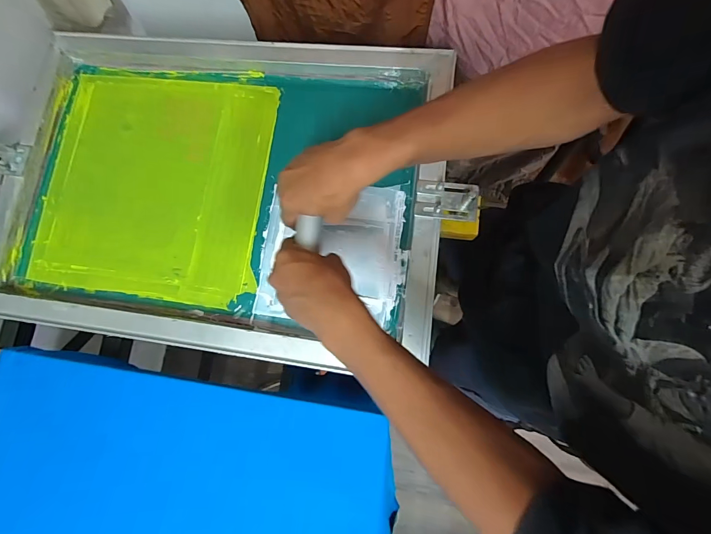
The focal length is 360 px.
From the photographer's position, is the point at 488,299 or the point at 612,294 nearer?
the point at 612,294

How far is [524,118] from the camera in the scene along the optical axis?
28.8cm

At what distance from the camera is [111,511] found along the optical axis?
498 mm

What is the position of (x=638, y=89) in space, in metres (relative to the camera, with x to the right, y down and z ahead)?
(0.210, -0.133, 0.271)

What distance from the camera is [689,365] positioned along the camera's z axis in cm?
21.8

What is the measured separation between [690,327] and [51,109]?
2.673 feet

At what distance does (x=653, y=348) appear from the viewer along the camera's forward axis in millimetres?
244

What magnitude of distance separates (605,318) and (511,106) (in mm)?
180

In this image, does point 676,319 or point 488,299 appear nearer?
point 676,319

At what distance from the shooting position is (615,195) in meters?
0.300

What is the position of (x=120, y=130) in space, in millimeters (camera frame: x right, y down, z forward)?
(-376, -218, 542)

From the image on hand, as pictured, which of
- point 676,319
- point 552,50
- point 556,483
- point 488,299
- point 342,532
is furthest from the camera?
point 342,532

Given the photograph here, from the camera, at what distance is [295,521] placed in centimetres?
50.5

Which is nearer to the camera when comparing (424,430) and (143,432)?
(424,430)

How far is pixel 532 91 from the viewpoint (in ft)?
0.917

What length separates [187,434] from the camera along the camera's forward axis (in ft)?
1.907

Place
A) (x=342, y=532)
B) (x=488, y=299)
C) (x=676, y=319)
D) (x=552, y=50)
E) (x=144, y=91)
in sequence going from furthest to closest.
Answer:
(x=144, y=91) > (x=342, y=532) > (x=488, y=299) > (x=552, y=50) > (x=676, y=319)

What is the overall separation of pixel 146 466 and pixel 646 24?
0.753 metres

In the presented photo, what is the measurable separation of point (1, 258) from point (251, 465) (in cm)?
49.3

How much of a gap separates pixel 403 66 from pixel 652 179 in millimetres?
363

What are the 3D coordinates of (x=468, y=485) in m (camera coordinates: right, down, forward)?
(0.076, 0.148, 0.254)

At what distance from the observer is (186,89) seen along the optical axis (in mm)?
547

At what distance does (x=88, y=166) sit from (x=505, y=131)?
59.6 centimetres
